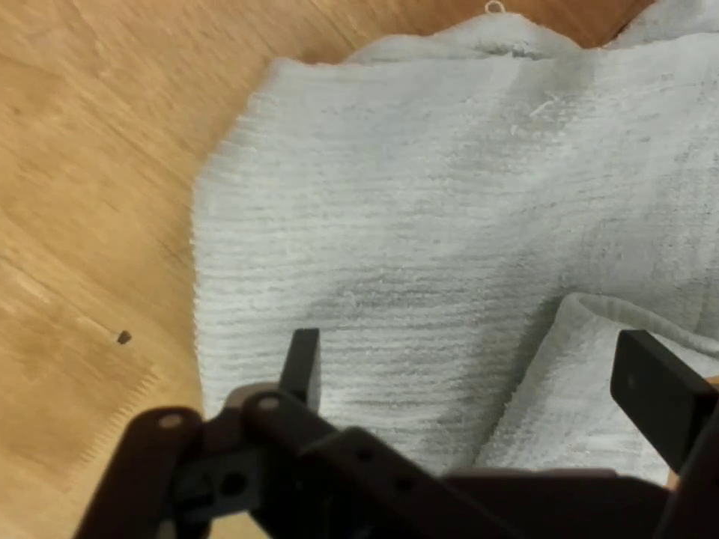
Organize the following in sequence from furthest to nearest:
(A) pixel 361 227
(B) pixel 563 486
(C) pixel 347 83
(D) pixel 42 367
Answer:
1. (D) pixel 42 367
2. (A) pixel 361 227
3. (C) pixel 347 83
4. (B) pixel 563 486

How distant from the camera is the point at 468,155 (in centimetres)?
18.3

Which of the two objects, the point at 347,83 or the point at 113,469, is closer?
the point at 113,469

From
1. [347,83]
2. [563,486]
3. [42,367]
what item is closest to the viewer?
[563,486]

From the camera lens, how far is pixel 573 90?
17.4 centimetres

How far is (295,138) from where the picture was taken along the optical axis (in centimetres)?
17.2

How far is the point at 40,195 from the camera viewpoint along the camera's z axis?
0.655 ft

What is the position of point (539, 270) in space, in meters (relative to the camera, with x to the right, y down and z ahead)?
(0.069, 0.000, 0.210)

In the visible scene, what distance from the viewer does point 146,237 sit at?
0.679ft

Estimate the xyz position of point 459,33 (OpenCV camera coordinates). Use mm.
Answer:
(32, -75, 175)

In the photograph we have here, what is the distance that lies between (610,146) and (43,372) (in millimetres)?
230

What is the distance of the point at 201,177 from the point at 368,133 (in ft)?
0.187

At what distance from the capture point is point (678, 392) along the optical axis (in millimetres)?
126

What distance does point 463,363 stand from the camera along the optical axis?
0.218 metres

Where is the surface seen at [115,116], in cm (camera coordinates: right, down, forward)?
(-8.5, -5.3, 19.3)

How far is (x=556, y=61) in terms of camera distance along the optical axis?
17.7 cm

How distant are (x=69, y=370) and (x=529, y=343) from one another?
7.27 inches

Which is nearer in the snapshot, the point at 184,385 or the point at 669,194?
the point at 669,194

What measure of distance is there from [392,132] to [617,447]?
16.1 cm

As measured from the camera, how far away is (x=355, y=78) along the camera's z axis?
16.6cm

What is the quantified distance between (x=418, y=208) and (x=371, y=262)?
0.027 meters

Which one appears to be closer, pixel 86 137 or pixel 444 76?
pixel 444 76

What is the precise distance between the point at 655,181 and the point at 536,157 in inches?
1.92
